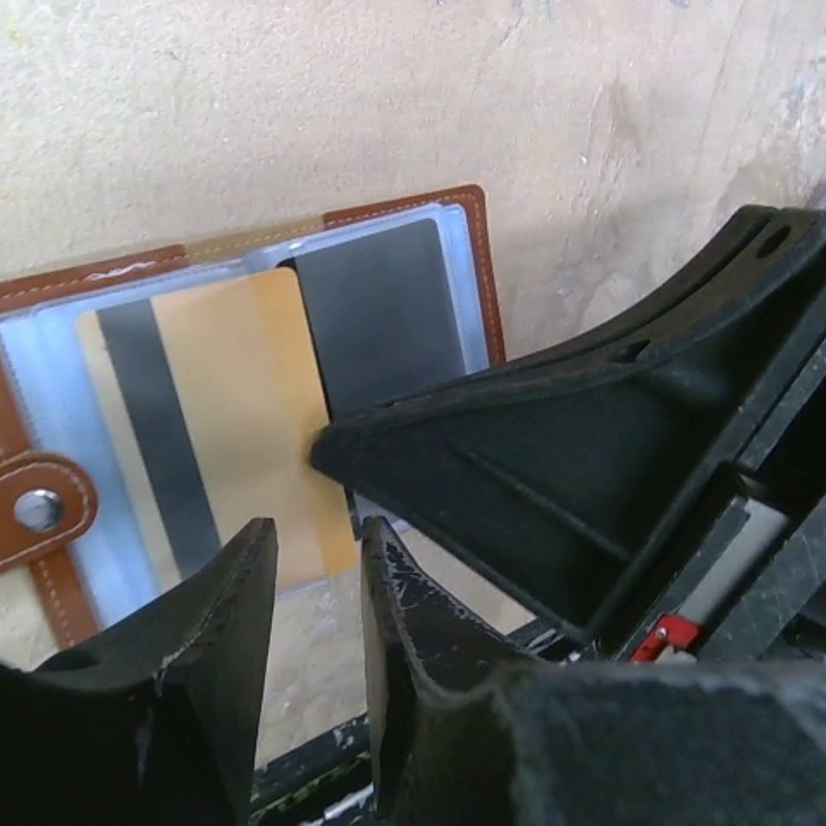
To keep the yellow card near (236,388) in view, which half of the photo should you cover, the left or right?
a. left
b. right
b. right
If the arm reached for the image centre instead of the yellow card near (236,388), which way would it need to shift to reach the yellow card near (236,388), right or left?
a. left
b. right
a. left
